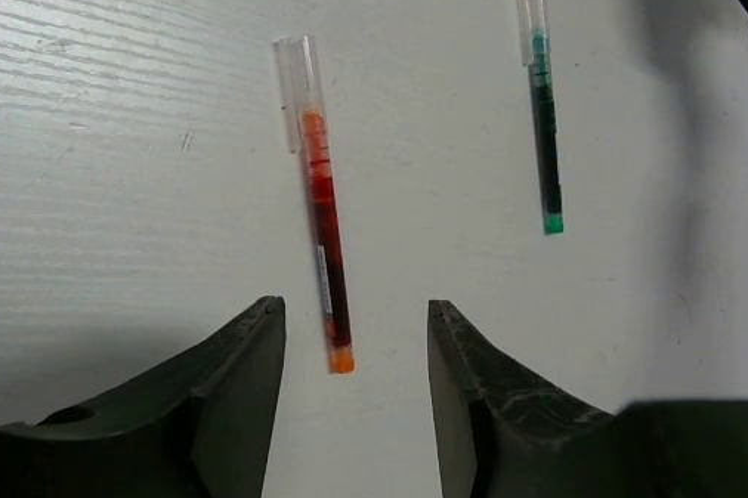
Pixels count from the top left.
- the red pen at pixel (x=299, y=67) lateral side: left
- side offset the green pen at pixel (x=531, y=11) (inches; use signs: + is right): 3.5
